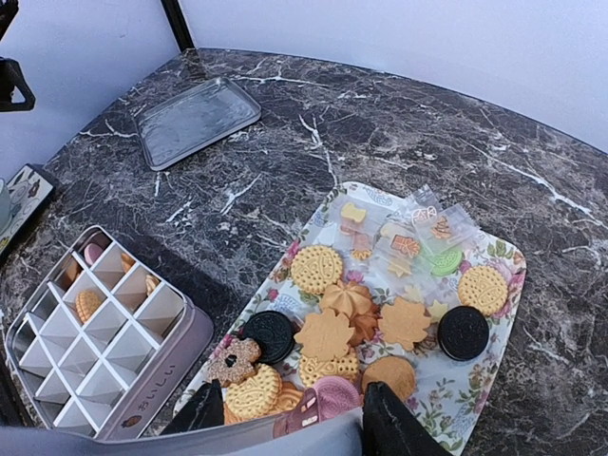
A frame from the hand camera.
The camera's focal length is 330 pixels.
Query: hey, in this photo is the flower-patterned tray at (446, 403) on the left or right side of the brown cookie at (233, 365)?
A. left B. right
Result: B
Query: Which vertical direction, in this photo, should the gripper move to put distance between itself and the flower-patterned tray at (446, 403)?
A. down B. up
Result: B
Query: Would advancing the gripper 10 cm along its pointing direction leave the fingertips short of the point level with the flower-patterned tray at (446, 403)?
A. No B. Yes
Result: A
